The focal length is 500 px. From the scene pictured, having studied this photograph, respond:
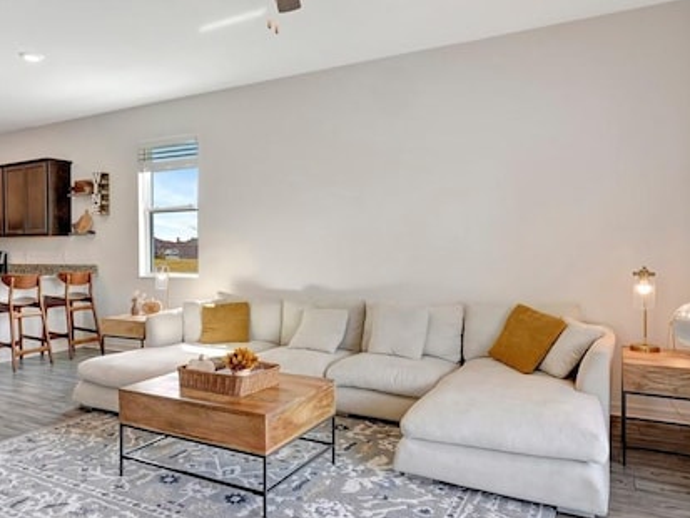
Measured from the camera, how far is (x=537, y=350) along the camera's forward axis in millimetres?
3230

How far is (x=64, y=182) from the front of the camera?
6.12 metres

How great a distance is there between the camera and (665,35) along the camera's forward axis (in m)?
3.52

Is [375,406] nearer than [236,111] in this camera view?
Yes

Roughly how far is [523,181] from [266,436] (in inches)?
108

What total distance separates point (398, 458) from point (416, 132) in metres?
2.66

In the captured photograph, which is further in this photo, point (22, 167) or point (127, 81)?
point (22, 167)

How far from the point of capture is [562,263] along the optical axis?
149 inches

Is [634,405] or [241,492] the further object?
[634,405]

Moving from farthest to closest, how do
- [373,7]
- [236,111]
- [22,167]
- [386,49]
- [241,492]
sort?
[22,167]
[236,111]
[386,49]
[373,7]
[241,492]

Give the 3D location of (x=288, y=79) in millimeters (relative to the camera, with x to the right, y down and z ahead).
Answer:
(-545, -1682, 4776)

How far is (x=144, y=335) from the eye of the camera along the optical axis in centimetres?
436

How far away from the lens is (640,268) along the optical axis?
356 cm

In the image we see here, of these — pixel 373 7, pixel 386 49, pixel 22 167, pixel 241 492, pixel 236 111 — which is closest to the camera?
pixel 241 492

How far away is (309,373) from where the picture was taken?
3523mm

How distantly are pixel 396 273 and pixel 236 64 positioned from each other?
2279 mm

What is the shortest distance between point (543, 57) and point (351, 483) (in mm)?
3259

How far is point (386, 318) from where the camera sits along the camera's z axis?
12.8 feet

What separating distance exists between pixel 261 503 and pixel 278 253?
9.28 ft

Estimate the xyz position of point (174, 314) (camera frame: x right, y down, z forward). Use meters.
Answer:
(-1.54, 0.51, 4.44)

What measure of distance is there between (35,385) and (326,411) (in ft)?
10.4

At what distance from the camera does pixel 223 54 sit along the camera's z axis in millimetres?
4140

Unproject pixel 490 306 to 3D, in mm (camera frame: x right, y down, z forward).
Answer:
(1073, 361, 3798)
